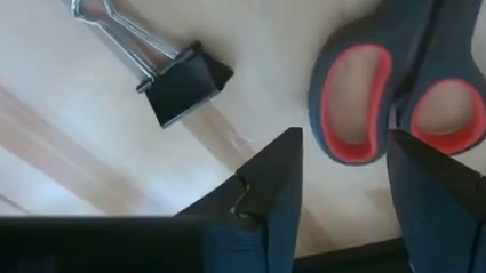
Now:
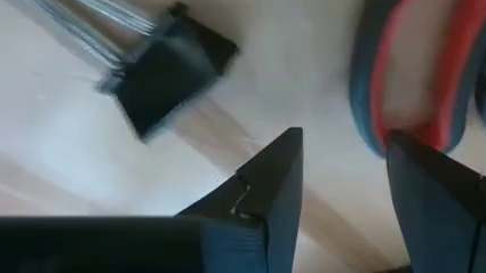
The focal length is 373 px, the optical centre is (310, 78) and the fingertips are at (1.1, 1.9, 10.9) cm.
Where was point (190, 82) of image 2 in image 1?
[197, 92]
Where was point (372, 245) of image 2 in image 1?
[325, 231]
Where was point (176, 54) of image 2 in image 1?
[190, 72]
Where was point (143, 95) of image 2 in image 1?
[165, 97]
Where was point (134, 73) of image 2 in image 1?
[160, 81]
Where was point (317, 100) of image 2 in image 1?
[283, 108]
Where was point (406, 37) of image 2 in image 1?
[343, 80]
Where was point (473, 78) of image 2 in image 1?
[387, 112]
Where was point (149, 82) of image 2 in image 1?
[170, 88]
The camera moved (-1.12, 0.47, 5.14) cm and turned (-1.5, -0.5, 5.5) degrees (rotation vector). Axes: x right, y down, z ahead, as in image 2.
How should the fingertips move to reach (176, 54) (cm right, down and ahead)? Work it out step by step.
Match in image 1: (190, 72)
Lens distortion: small
Without the rotation = (190, 72) rotated by (1.5, 0.5, -5.5) degrees = (193, 74)
Disparity in y = 74 - 54 = 20 px
Pixels from centre = 74 - 78 = -4 px
Depth = (focal length × move down - pixels from centre × move ahead) / disparity = (373 × 0.47 - (-4) × 5.14) / 20 = (175.31 - (-20.56)) / 20 = 195.87 / 20 = 9.8 cm
Right of the camera = (x - centre x) × depth / focal length = (176 - 310) × 9.8 / 373 = -3.5 cm
Down from the camera = (y - centre y) × depth / focal length = (54 - 78) × 9.8 / 373 = -0.6 cm
Offset = (right, down, depth) - fingertips = (-3.5, -0.6, 9.8) - (1.1, 1.9, 10.9) = (-4.6, -2.5, -1.1) cm
Between the fingers? no
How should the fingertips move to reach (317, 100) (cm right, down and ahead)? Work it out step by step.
Match in image 1: (283, 108)
Lens distortion: small
Without the rotation = (283, 108) rotated by (1.5, 0.5, -5.5) degrees = (289, 100)
Disparity in x = 289 - 317 = -28 px
Pixels from centre = 289 - 310 = -21 px
Depth = (focal length × move right - pixels from centre × move ahead) / disparity = (373 × (-1.12) - (-21) × 5.14) / (-28) = (-417.76 - (-107.94)) / (-28) = -309.82 / (-28) = 11.1 cm
Right of the camera = (x - centre x) × depth / focal length = (317 - 310) × 11.1 / 373 = 0.2 cm
Down from the camera = (y - centre y) × depth / focal length = (100 - 78) × 11.1 / 373 = 0.7 cm
Offset = (right, down, depth) - fingertips = (0.2, 0.7, 11.1) - (1.1, 1.9, 10.9) = (-0.9, -1.2, 0.2) cm
Between the fingers? maybe
